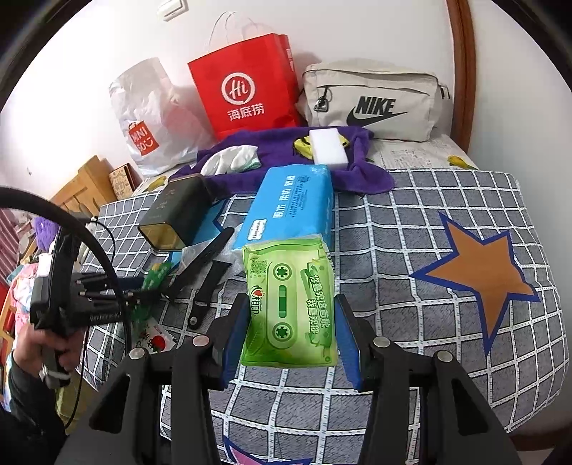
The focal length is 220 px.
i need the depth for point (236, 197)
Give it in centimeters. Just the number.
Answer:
36.2
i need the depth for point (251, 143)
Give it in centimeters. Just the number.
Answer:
48.9
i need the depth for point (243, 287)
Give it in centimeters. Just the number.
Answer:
23.8
